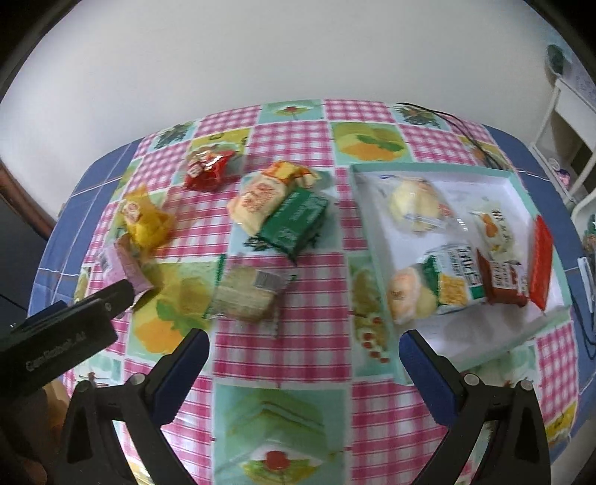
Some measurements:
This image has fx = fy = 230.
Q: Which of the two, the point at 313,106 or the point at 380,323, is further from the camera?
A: I'd go with the point at 313,106.
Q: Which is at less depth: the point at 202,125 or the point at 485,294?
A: That's the point at 485,294.
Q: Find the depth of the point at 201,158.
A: Approximately 258 millimeters.
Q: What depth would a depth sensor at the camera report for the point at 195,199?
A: It's roughly 285 millimeters from the lens.
